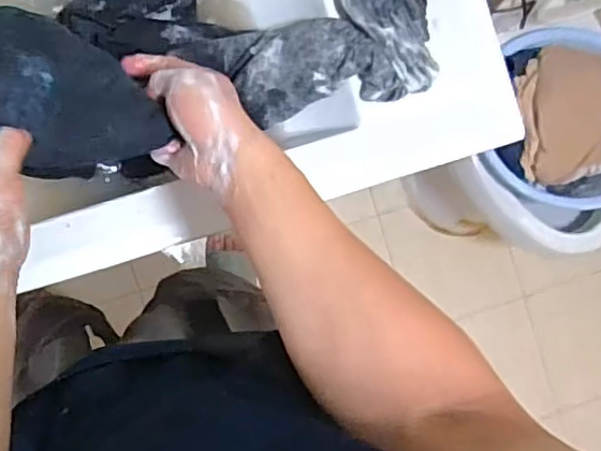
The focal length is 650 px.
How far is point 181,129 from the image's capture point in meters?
0.51

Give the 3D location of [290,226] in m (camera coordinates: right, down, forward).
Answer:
(-0.011, 0.000, 0.465)

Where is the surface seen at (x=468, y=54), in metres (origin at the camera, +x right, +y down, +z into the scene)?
(0.178, -0.193, 0.790)

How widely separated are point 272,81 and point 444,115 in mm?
224

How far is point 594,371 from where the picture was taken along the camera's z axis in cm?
183.6

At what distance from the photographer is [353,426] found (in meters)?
0.42

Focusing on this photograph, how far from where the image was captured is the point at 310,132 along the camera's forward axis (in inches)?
30.70

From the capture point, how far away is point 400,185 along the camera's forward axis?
160.2cm

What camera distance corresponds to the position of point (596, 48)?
1.29 m

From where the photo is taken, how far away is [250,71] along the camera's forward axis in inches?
28.74

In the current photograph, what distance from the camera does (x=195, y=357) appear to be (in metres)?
0.49

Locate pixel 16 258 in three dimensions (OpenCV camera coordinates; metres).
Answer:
(-0.212, 0.025, 0.454)

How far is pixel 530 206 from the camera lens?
1.33 m

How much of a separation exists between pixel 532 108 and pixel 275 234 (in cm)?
95.8

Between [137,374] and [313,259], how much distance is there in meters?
0.16
